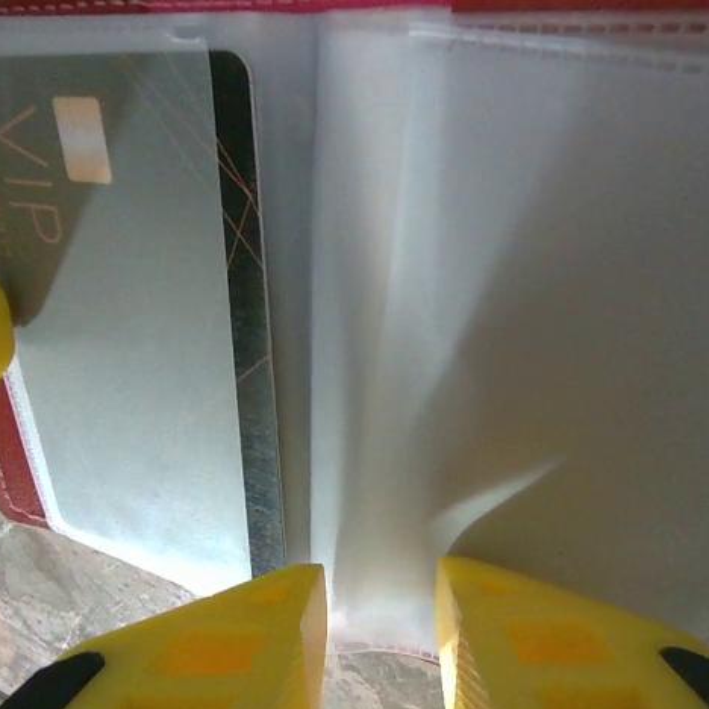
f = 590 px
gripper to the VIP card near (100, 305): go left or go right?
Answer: Left.
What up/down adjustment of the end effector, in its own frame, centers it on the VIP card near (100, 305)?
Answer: 1.6 in up.
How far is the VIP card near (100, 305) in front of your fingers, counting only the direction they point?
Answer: Around 0.8 in.
